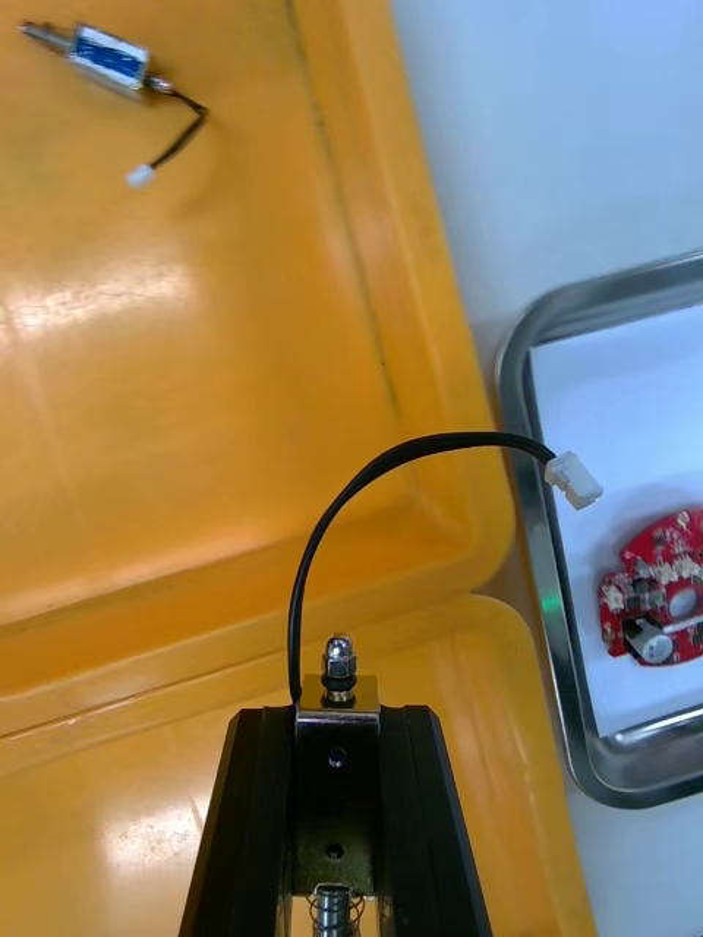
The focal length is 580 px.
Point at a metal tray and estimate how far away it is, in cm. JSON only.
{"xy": [652, 763], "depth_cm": 29.2}
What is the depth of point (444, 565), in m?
0.21
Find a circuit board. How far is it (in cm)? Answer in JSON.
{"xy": [658, 600], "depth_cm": 28.4}
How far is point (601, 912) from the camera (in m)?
0.33
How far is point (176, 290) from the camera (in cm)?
24.9
